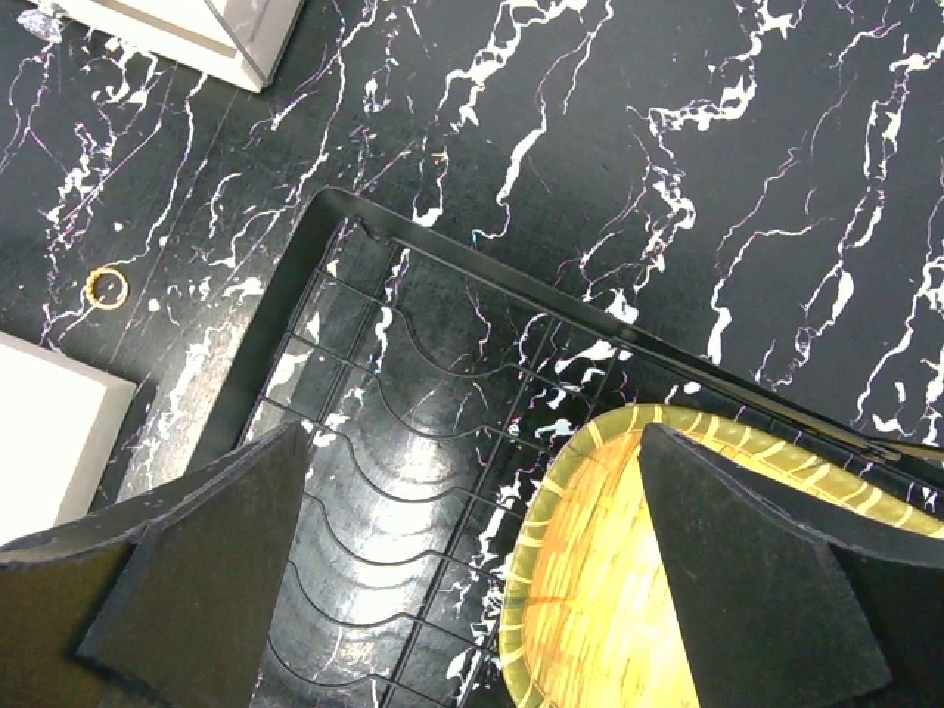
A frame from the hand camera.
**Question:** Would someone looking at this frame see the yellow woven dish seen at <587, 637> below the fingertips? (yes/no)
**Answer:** Yes.

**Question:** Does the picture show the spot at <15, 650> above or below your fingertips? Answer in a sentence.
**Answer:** In the picture, the spot at <15, 650> is below the fingertips.

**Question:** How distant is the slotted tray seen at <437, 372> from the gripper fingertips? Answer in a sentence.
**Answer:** The distance separating the slotted tray seen at <437, 372> from the fingertips is 17.5 centimeters.

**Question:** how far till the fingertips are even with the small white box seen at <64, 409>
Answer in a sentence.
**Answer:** The approach-axis offset between the TCP and the small white box seen at <64, 409> is 9.3 centimeters.

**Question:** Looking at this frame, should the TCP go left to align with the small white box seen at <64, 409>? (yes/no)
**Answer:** yes

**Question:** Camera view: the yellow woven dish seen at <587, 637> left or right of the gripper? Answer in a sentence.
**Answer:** In the photo, the yellow woven dish seen at <587, 637> is found to the right of the gripper.

